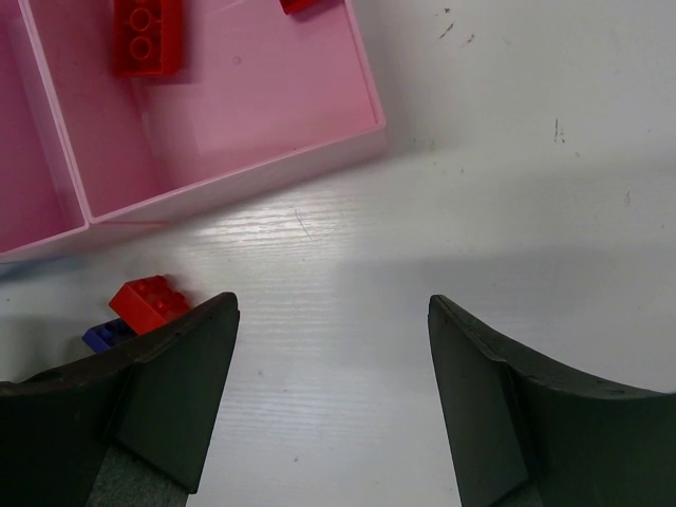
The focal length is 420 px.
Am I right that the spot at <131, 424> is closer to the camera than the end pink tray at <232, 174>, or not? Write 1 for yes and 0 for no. 1
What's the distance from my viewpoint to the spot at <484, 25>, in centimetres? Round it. 24
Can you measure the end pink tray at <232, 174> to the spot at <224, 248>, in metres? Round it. 0.09
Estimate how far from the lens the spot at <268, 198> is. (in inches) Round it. 10
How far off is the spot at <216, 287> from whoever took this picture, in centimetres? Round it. 27
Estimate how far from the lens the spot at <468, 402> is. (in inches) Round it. 4
